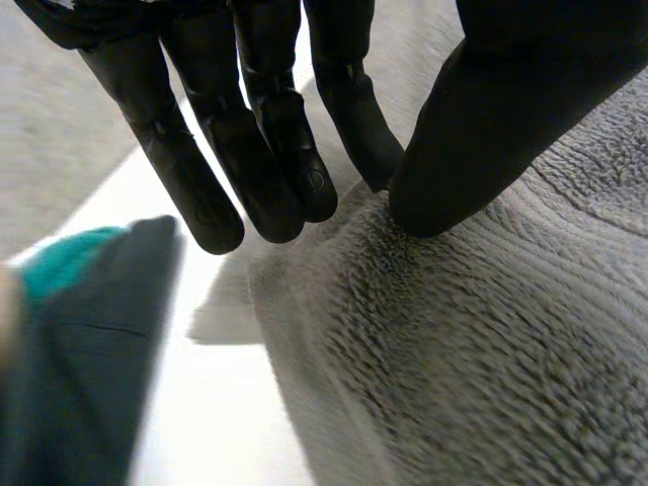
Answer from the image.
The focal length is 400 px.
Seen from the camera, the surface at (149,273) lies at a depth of 24.8 cm.
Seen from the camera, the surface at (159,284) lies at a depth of 24.7 cm.
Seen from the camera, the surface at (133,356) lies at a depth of 21.5 cm.
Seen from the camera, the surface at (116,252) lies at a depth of 25.4 cm.
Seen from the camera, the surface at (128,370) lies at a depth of 21.0 cm.
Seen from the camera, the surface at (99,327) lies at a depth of 21.5 cm.
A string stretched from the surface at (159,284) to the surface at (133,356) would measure 4.9 cm.
